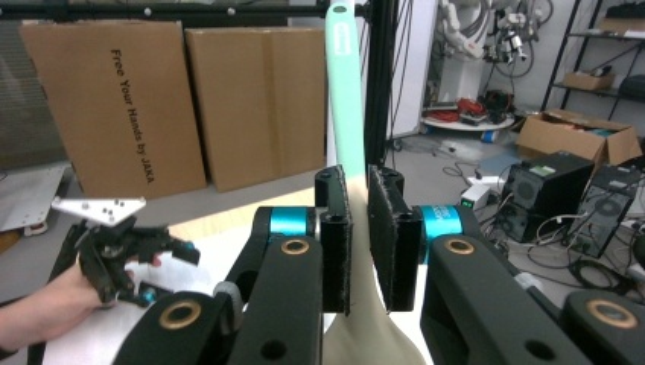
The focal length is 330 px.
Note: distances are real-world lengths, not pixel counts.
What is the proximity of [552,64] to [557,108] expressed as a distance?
1.188 ft

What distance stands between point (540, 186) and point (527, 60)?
1.934 metres

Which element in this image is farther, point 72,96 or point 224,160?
point 224,160

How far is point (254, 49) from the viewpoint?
174.4cm

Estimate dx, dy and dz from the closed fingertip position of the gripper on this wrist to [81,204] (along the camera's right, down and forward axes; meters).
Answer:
(-0.287, 0.019, 0.267)

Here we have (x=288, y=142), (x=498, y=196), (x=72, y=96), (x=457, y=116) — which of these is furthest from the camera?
(x=457, y=116)

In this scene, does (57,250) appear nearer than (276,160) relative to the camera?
Yes

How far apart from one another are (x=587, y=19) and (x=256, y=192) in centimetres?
276.2

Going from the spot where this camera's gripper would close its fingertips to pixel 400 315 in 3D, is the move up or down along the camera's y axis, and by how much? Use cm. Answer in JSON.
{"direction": "down", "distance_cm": 16.9}

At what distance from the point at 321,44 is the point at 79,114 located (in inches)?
51.39

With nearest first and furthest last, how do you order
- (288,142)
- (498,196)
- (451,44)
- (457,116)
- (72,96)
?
(72,96), (498,196), (288,142), (451,44), (457,116)

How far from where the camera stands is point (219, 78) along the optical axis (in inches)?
67.43

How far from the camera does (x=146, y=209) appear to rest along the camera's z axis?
1.856 meters

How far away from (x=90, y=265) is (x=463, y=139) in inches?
113.73

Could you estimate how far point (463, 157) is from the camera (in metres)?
2.487

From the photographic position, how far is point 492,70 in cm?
306.9

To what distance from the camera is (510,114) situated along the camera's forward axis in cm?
294.0

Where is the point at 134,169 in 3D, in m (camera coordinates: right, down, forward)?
(-1.031, -0.069, 1.811)

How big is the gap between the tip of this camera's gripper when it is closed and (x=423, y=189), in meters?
2.051

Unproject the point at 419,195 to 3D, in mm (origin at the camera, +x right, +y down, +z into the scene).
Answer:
(588, 81, 2005)

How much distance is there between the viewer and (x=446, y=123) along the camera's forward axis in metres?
2.778

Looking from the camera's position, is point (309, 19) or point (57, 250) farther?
point (309, 19)

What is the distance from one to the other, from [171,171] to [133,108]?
0.401m

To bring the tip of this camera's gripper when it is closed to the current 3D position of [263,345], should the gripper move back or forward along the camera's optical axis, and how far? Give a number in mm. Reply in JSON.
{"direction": "back", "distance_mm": 67}

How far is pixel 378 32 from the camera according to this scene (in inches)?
45.51

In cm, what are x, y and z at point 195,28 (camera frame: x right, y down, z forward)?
(-69.3, -84.3, 180.0)

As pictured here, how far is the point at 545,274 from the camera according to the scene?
1.428 meters
